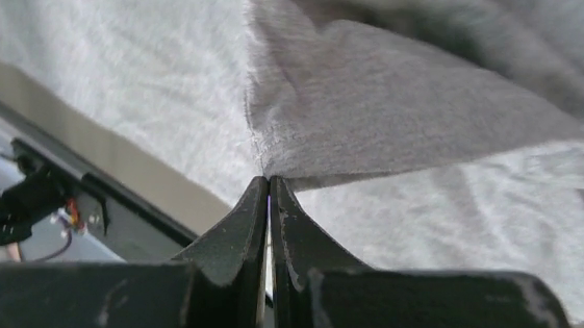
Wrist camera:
Is the cloth at pixel column 315, row 30 right of the gripper or left of it? Answer: Right.
How much reach is still needed along the approach axis to get level with the cloth at pixel column 315, row 30? Answer: 10.4 cm.
